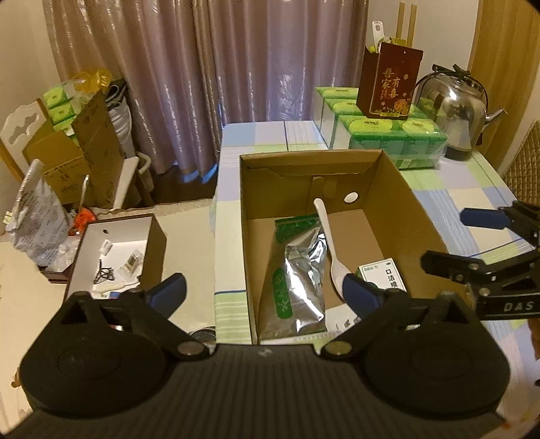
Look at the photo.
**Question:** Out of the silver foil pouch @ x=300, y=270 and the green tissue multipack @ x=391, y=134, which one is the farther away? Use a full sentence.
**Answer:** Between the silver foil pouch @ x=300, y=270 and the green tissue multipack @ x=391, y=134, the one lying at greater depth is the green tissue multipack.

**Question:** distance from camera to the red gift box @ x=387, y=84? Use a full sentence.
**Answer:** The z-distance from the camera to the red gift box @ x=387, y=84 is 40.3 cm.

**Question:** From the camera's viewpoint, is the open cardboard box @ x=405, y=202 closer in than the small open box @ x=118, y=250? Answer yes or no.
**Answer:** Yes

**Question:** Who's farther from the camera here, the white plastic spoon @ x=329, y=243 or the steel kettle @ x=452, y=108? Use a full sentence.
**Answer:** Out of the white plastic spoon @ x=329, y=243 and the steel kettle @ x=452, y=108, the one further from the camera is the steel kettle.

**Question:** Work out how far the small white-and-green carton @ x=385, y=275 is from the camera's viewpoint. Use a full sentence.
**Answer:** Looking through the camera, the small white-and-green carton @ x=385, y=275 is about 31.8 cm away.

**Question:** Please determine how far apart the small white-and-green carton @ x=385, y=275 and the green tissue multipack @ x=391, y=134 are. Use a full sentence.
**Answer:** From the small white-and-green carton @ x=385, y=275 to the green tissue multipack @ x=391, y=134 it is 28.9 cm.

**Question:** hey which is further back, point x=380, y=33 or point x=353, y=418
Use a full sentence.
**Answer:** Of point x=380, y=33 and point x=353, y=418, the camera is farther from point x=380, y=33.

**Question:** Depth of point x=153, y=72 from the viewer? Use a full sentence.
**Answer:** The camera is separated from point x=153, y=72 by 108.9 cm.

